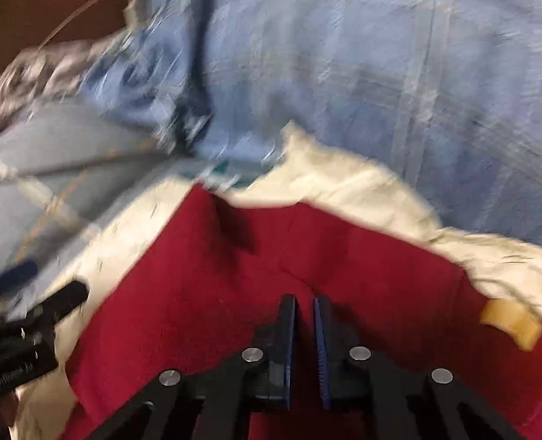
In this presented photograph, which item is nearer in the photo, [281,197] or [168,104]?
[281,197]

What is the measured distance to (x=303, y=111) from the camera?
203mm

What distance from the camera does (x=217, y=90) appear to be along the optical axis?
0.869ft

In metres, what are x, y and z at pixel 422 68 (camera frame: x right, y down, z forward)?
(0.093, -0.099, 0.133)

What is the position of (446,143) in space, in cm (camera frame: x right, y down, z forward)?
(11.1, -5.1, 14.1)

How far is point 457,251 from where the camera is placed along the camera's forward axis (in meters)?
0.157

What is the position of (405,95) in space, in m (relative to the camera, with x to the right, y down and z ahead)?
(0.086, -0.083, 0.147)

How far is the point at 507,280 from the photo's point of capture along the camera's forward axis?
0.409 feet

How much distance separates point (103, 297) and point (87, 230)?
0.137 metres

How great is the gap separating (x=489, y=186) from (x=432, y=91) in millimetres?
73

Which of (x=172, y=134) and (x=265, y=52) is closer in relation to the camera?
(x=265, y=52)

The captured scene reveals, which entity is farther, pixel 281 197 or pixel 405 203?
pixel 281 197

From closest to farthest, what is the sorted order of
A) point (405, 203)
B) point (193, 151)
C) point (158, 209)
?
point (405, 203) → point (158, 209) → point (193, 151)

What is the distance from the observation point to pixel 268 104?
0.739ft

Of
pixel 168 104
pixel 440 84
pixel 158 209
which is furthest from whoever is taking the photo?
pixel 168 104

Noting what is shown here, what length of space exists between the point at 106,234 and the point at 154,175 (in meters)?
0.100

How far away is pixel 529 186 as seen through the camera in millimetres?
109

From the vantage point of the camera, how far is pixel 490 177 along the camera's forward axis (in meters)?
0.129

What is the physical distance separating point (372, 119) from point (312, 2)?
110 mm

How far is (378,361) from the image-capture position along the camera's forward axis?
67 mm

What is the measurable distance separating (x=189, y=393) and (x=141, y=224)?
0.671 feet

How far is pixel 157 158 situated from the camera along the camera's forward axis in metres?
0.315

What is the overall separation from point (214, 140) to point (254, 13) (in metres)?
0.159
